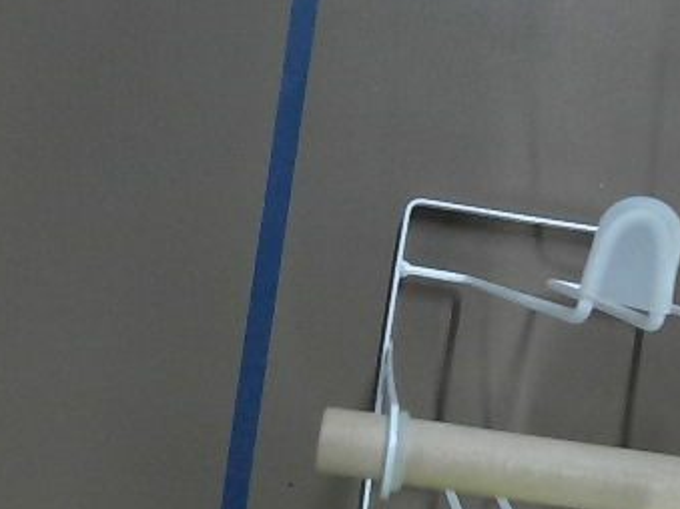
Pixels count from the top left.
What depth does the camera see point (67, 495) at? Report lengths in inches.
Point (67, 495) sits about 14.4 inches away.

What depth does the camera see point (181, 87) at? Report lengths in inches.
Point (181, 87) sits about 14.5 inches away.

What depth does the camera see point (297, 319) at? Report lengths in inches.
Point (297, 319) sits about 14.3 inches away.

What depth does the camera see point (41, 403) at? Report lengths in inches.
Point (41, 403) sits about 14.5 inches away.

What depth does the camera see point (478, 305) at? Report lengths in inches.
Point (478, 305) sits about 14.0 inches away.

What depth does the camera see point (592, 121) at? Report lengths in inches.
Point (592, 121) sits about 14.1 inches away.

